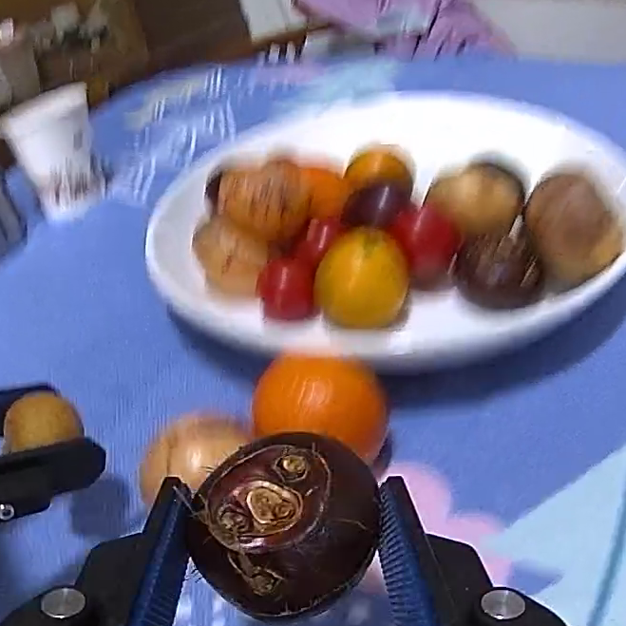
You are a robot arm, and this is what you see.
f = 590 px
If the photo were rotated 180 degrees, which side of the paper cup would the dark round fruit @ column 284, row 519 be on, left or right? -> left
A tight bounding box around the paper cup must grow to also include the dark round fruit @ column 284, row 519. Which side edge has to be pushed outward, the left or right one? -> right
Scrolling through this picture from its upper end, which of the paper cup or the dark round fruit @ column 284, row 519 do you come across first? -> the paper cup
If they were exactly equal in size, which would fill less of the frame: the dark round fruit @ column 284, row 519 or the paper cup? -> the paper cup
